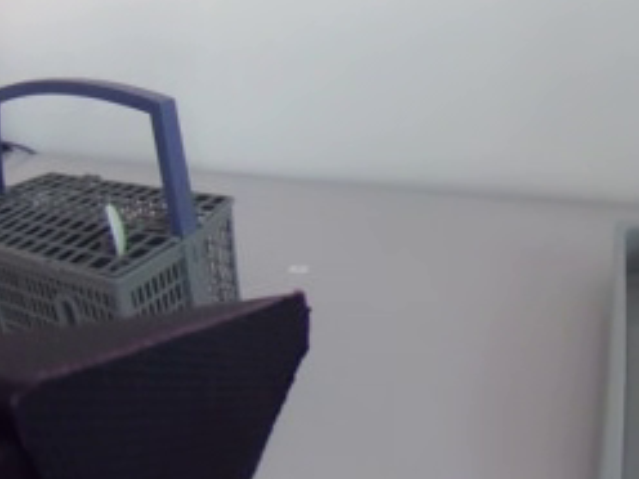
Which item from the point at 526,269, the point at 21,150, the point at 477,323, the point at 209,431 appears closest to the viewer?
the point at 209,431

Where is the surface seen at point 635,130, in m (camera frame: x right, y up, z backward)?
(0.413, 0.141, -0.683)

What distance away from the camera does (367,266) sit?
602 mm

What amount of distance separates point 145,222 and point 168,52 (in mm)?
576

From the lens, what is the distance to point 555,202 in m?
0.741

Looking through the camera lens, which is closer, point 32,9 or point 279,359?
point 279,359

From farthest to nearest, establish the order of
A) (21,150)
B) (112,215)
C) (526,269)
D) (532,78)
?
(21,150), (532,78), (526,269), (112,215)

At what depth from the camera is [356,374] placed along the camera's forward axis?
436 millimetres

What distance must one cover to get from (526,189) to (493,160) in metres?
0.062

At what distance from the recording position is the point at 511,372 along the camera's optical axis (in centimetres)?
41.9

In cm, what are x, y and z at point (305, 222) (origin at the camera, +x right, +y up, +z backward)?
(-1.8, 2.0, -72.1)

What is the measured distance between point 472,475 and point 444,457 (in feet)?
0.075

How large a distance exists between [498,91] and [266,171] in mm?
373

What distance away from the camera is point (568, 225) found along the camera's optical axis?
0.670 metres

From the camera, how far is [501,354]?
442 millimetres

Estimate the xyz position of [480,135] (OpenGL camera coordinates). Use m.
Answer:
(0.217, 0.141, -0.764)

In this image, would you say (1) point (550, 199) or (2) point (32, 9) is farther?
(2) point (32, 9)

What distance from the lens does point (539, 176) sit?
2.481 ft

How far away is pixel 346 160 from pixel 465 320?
41.0 cm

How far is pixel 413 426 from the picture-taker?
0.377m

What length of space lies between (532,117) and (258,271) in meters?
0.414

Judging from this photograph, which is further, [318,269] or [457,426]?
[318,269]

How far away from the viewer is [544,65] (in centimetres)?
69.6
